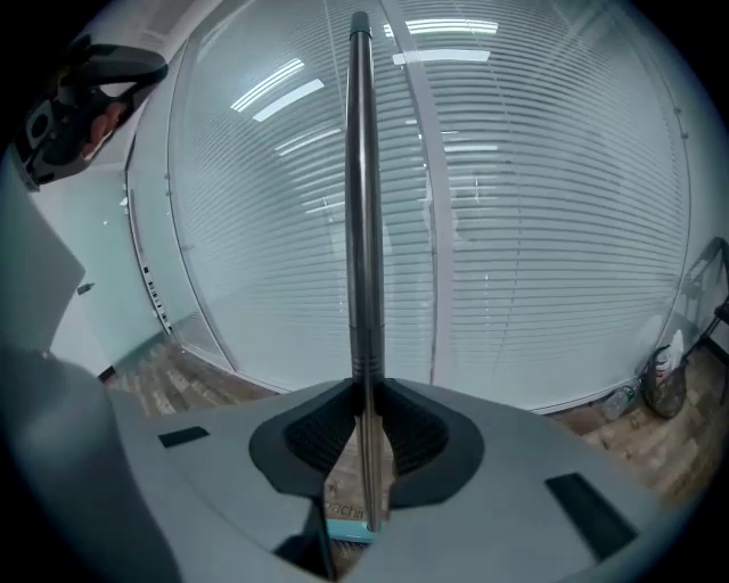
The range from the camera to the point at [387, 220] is 13.1in.
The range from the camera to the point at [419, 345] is 16.5in.
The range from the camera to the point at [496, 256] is 11.3in.
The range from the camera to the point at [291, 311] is 20.0in.
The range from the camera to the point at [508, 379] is 14.8in.
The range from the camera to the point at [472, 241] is 11.5in.
